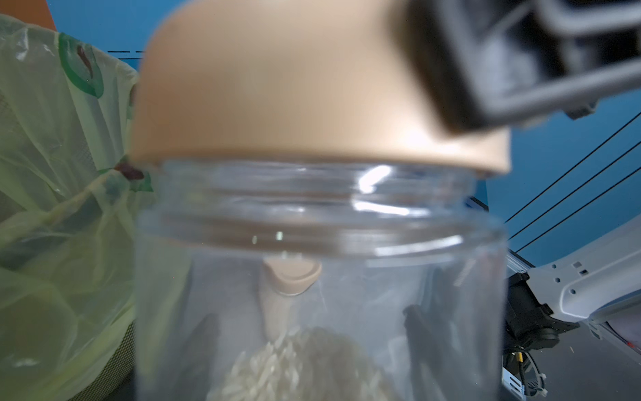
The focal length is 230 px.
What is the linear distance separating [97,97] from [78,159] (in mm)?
73

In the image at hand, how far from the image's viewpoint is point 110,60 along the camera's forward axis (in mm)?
168

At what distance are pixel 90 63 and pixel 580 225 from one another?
0.86 m

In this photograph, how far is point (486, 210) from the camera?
25.24 inches

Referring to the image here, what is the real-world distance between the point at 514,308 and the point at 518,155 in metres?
0.36

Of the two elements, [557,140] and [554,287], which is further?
[557,140]

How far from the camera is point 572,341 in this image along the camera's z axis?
50.8 cm

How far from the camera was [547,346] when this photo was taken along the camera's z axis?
355 mm

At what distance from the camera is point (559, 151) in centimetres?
51.1

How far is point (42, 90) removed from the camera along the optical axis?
175 millimetres

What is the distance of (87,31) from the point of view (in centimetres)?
36.9

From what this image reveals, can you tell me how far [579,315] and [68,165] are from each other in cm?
61.8

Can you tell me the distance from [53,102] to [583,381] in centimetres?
85.9

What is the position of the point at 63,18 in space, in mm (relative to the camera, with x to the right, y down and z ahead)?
(-398, -264, 342)

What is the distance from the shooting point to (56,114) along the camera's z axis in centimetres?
18.8

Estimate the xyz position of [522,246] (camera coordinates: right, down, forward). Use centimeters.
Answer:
(53.6, 11.3, 62.4)

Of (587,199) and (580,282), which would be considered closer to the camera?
(580,282)

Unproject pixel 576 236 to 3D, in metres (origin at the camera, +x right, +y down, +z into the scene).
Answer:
(0.595, 0.079, 0.551)

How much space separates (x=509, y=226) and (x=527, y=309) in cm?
34.0

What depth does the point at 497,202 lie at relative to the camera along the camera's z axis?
0.62 metres
